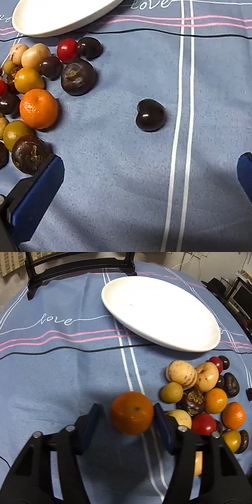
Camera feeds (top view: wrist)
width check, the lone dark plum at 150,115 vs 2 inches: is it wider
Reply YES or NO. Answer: NO
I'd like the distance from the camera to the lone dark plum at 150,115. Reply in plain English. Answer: Estimated at 7.7 inches.
